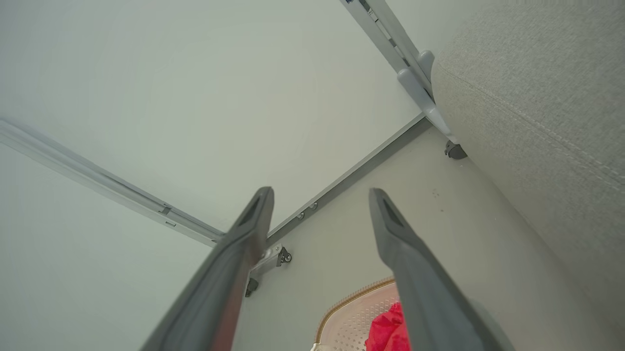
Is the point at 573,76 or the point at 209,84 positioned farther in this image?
the point at 209,84

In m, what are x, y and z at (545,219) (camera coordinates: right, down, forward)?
(0.258, 0.049, 0.255)

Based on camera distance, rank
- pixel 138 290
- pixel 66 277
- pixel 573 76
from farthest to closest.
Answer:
pixel 138 290 > pixel 66 277 > pixel 573 76

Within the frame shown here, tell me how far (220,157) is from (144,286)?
0.472m

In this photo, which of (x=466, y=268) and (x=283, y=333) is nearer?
(x=466, y=268)

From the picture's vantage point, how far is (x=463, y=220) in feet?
1.803

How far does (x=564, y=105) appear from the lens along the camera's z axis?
0.653 feet

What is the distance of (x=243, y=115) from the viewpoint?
0.766m

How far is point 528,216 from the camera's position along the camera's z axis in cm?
32.0

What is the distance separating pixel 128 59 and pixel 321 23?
54.9cm

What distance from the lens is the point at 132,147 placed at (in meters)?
0.825

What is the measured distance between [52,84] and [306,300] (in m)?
1.042

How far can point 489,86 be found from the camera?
0.285 metres

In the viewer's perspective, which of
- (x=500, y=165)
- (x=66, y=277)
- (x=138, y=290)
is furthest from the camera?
(x=138, y=290)

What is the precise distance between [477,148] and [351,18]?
0.477m

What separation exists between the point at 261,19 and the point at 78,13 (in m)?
0.479

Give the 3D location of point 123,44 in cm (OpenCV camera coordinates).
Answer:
(-51.6, -35.7, 63.5)

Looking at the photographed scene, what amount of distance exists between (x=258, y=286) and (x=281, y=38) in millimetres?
978

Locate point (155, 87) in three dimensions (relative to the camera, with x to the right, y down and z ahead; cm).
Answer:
(-46.9, -26.1, 70.8)

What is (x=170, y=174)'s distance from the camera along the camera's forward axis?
0.896 meters

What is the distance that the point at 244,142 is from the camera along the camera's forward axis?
0.822m

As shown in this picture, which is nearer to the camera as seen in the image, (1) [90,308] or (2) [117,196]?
(1) [90,308]

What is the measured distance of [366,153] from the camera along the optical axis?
855 mm
